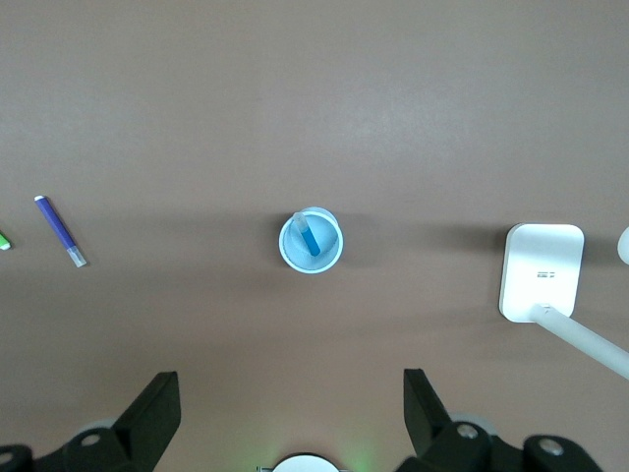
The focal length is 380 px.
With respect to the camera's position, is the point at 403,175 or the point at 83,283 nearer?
the point at 403,175

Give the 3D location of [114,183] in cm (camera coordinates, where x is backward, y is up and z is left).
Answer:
(-62.7, 9.0, 33.5)

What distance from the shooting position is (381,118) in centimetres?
59.1

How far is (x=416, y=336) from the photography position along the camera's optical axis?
0.664 meters

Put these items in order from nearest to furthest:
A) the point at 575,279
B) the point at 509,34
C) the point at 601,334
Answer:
the point at 509,34 < the point at 575,279 < the point at 601,334

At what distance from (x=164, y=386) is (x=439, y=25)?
2.008ft

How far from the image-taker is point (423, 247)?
0.630 m

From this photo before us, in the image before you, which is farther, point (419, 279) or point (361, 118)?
point (419, 279)

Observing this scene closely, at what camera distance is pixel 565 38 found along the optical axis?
1.835 feet

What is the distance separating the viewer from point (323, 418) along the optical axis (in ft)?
2.305

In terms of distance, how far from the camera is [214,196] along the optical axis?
62.5cm

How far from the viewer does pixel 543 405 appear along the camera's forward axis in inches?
26.87

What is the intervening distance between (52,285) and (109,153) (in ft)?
0.858

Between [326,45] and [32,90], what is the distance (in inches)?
18.56

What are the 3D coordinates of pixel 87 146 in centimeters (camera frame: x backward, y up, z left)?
(-61.5, 14.9, 37.4)

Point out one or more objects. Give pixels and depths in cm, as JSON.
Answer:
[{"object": "blue marker", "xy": [310, 240], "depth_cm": 61.5}]

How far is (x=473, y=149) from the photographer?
23.46 inches

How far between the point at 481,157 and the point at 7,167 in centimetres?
77.5
